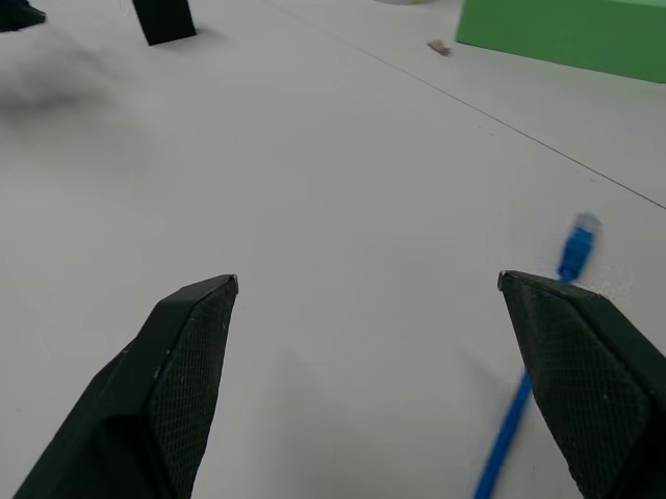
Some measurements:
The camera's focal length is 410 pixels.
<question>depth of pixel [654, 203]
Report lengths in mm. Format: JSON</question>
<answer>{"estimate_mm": 229}</answer>
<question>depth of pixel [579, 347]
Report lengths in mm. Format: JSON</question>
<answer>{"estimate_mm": 71}</answer>
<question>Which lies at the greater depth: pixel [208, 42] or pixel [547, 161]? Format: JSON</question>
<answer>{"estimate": "pixel [208, 42]"}</answer>
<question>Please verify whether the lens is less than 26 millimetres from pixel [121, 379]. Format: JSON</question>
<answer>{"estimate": false}</answer>
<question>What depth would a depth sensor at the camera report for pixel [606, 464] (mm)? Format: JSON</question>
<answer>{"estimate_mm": 64}</answer>
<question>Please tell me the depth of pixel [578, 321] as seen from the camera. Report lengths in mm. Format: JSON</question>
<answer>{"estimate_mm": 72}</answer>
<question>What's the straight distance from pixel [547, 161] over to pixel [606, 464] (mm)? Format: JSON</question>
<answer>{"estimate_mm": 232}</answer>
